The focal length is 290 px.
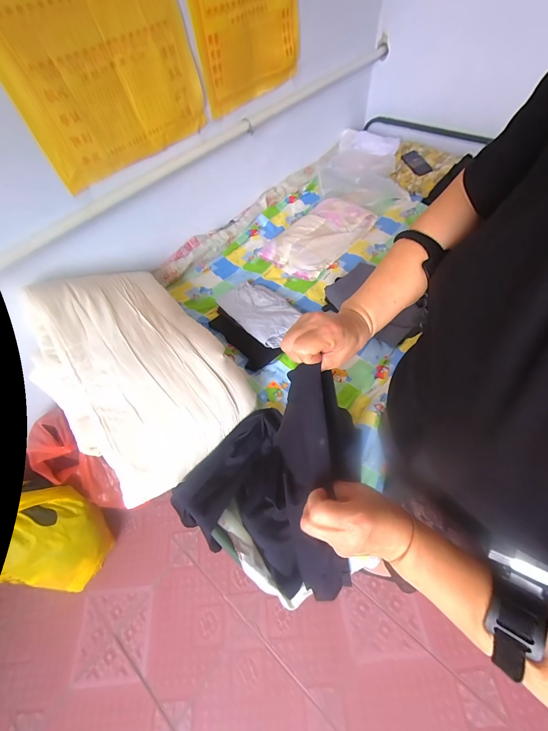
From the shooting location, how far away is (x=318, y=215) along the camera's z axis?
4.128 feet

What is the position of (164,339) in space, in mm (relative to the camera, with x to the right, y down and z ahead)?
(-284, -67, 758)

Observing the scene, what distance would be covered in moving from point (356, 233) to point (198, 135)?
26.86 inches

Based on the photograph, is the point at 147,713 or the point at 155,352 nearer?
the point at 155,352

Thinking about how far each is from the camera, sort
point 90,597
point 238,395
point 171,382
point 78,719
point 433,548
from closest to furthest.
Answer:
point 433,548 < point 171,382 < point 238,395 < point 78,719 < point 90,597

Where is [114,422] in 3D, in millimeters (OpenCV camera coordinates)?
(-341, 122, 622)

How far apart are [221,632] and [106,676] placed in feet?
1.17

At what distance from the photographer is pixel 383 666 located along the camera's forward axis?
0.88 metres

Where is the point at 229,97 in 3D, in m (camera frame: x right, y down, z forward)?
(-0.169, -1.014, 1.105)

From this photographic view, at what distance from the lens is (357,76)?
4.581ft

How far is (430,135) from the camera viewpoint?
5.042ft

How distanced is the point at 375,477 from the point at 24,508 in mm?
962

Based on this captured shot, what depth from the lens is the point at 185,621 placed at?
95.0 centimetres

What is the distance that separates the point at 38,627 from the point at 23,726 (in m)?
0.22

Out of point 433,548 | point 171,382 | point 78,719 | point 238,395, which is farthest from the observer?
point 78,719

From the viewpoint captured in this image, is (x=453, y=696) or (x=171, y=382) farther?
(x=453, y=696)

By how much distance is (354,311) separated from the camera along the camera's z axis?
346 mm

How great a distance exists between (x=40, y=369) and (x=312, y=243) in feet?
3.30

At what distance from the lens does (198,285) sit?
1.11 m

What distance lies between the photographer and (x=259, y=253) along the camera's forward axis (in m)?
1.20

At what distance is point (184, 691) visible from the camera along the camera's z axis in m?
0.86

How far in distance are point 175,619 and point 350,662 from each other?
56.2cm

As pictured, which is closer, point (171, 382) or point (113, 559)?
point (171, 382)
